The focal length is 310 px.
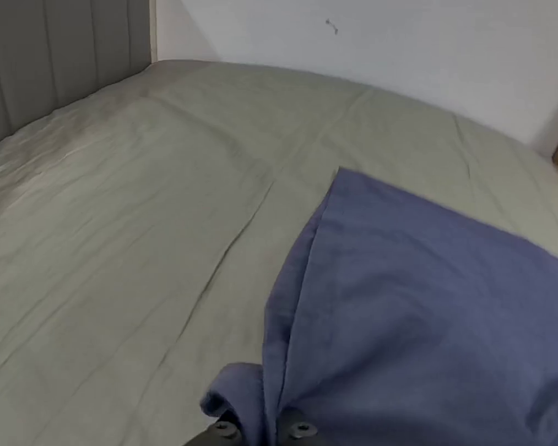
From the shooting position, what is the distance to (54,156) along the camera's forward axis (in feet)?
1.29

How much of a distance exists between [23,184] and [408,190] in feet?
1.74

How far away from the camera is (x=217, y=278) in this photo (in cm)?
25.3

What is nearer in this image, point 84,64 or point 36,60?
point 36,60

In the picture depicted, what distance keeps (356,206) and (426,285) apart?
11.9cm

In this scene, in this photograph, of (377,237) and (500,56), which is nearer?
(377,237)

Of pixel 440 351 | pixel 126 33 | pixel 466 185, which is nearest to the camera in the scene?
pixel 440 351

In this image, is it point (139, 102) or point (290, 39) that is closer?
point (139, 102)

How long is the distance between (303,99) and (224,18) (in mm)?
518

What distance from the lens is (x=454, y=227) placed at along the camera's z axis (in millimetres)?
326

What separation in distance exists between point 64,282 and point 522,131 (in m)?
1.34

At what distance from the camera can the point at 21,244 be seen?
0.26 m

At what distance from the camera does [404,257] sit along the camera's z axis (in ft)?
0.88

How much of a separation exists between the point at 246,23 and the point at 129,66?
1.287 ft

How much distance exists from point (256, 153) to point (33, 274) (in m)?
0.31

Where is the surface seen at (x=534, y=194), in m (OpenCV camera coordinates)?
(0.546, -0.085, 0.529)

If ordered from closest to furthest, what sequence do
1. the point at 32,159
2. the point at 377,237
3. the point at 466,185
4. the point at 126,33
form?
the point at 377,237
the point at 32,159
the point at 466,185
the point at 126,33

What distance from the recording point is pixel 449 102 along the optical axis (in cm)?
92.6

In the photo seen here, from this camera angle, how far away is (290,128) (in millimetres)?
520

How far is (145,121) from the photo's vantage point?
497mm

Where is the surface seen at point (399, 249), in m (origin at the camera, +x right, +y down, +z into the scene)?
(0.112, 0.022, 0.276)

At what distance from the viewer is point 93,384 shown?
0.545 feet

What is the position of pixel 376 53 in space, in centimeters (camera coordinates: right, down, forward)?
(31.0, -55.3, 89.1)
